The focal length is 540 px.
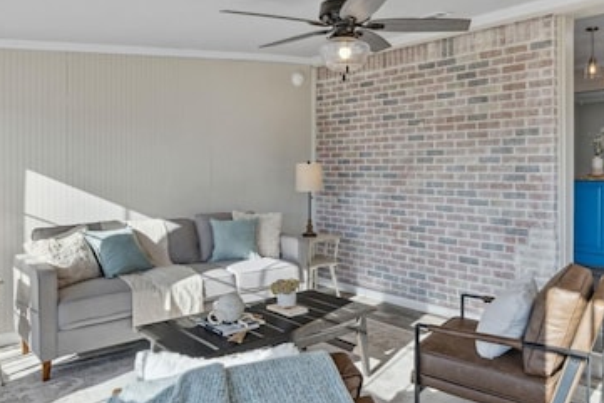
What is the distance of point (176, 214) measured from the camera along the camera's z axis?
543 cm

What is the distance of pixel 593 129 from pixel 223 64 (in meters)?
8.02

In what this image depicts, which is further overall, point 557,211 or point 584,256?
point 584,256

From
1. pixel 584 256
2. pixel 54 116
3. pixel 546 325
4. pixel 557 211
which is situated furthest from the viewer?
pixel 584 256

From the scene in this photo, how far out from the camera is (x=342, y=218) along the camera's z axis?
593 cm

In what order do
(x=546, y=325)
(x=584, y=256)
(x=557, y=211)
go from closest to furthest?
(x=546, y=325) < (x=557, y=211) < (x=584, y=256)

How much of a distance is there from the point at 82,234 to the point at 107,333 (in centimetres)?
90

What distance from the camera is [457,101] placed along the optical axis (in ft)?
15.2

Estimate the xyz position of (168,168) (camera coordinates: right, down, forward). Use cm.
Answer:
(-129, -33, 535)

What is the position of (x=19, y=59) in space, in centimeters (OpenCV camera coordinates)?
(-233, -119, 463)

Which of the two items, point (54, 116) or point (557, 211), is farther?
point (54, 116)

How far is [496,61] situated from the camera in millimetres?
4297

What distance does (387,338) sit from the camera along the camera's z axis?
14.2 ft

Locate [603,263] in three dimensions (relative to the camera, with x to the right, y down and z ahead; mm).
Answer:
(3286, 673, 5703)

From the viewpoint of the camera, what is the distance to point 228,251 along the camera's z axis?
16.4ft

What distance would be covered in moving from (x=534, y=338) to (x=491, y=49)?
2.70 m

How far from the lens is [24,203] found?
184 inches

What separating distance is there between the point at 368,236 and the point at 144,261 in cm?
226

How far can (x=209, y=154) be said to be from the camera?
18.3 ft

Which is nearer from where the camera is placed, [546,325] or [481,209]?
[546,325]

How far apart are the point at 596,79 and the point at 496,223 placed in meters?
4.18

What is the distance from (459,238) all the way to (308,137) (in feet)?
7.48

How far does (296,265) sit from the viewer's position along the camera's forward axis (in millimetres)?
5037
